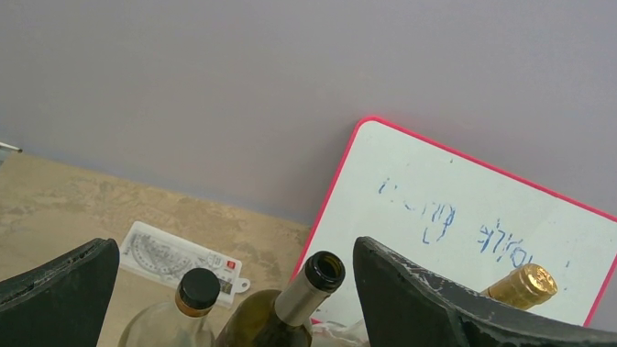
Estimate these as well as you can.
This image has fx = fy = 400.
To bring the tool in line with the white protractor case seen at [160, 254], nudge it left.
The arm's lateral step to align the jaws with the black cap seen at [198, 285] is 0.031 meters to the left.
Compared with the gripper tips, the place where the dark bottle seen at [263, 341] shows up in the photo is lower.
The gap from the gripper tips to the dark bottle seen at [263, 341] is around 0.205 meters.
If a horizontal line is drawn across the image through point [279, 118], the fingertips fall below it.
